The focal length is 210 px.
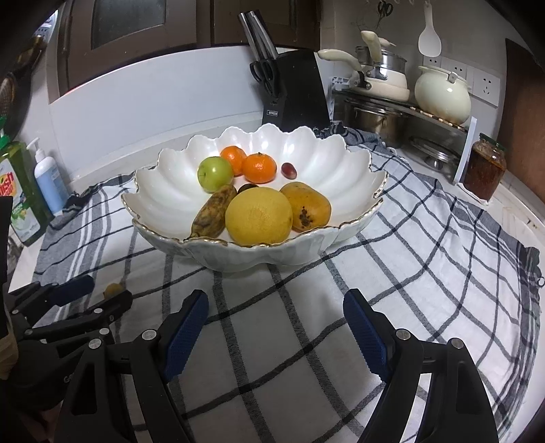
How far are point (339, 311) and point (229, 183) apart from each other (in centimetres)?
20.3

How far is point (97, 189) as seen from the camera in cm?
32.3

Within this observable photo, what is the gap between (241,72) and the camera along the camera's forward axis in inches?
15.34

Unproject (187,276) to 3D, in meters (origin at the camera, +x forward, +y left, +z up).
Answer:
(0.183, 0.082, -0.039)

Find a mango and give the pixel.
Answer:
[307, 206]

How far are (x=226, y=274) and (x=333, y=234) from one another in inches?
4.17

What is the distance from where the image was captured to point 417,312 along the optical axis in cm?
14.6

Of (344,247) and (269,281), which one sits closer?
(269,281)

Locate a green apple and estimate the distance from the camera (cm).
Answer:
[215,173], 24.9 cm

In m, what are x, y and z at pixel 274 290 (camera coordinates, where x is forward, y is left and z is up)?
(0.173, 0.001, -0.048)

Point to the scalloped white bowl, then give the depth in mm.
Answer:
(164,191), 238 mm

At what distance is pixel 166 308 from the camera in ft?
0.513

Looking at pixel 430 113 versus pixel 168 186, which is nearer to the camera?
pixel 168 186

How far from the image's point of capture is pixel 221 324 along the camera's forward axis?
5.85 inches

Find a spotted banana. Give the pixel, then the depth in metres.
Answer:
(213, 211), 0.199 metres

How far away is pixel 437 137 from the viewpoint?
0.437 meters

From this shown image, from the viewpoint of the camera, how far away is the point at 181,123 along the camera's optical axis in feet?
1.313

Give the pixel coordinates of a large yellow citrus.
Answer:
(259,216)

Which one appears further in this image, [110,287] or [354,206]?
[354,206]

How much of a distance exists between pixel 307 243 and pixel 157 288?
5.73 inches

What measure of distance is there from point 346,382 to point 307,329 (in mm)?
51

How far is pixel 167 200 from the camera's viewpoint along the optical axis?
0.236 meters
